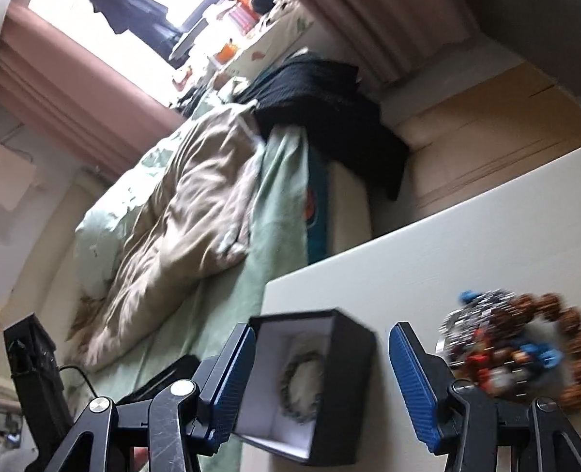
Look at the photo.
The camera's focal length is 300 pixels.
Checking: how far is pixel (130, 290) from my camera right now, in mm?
The camera is 714 millimeters from pixel (130, 290).

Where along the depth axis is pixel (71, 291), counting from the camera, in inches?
62.8 inches from the camera.

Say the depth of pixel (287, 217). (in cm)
Somewhere near 51.7 centimeters.

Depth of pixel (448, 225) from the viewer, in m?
It's about 0.234 meters away.

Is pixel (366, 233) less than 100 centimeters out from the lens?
yes

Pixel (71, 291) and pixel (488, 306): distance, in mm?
Around 2191 millimeters, point to point.

